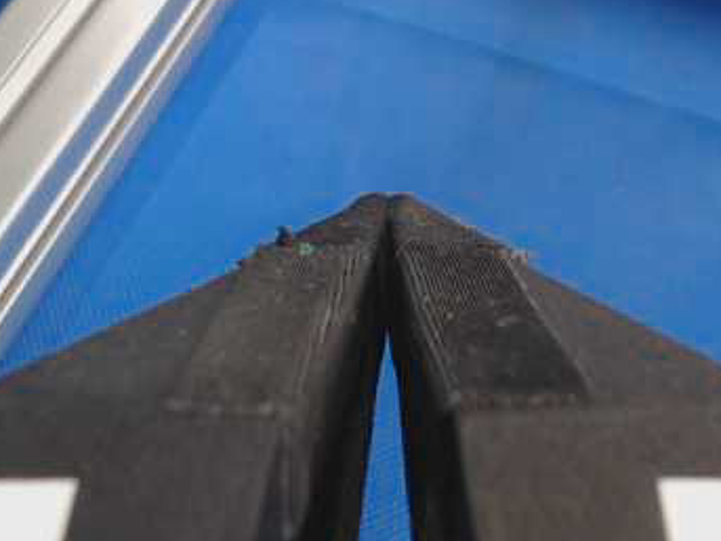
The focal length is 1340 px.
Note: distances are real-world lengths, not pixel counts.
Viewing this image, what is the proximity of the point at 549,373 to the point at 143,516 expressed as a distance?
1.20 inches

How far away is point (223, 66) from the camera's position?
29.2 cm

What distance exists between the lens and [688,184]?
0.913 ft

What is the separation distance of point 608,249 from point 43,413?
201mm

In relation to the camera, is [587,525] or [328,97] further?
[328,97]

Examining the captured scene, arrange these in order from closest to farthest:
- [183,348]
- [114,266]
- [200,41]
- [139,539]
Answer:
[139,539], [183,348], [114,266], [200,41]

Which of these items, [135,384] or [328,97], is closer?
[135,384]

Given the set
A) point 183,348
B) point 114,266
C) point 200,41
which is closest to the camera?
point 183,348

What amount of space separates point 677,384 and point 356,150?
198 mm

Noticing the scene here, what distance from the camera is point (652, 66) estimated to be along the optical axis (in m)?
0.30

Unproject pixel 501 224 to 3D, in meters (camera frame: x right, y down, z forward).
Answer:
(0.029, -0.009, 0.271)

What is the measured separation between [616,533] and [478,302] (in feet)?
0.13

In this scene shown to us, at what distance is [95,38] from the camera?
0.888ft

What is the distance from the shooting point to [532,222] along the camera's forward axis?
27.2 cm

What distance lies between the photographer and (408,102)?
289 millimetres

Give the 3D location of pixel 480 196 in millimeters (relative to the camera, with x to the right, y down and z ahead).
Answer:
(25, -15, 275)

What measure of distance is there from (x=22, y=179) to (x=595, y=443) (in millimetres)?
190

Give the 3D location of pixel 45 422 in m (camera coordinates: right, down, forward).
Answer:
(-0.018, 0.009, 0.079)

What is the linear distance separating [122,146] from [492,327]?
184mm

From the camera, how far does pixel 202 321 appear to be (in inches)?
4.02

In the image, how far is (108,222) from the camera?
26.8 centimetres

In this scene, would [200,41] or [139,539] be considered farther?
[200,41]

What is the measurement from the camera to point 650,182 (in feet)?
0.91
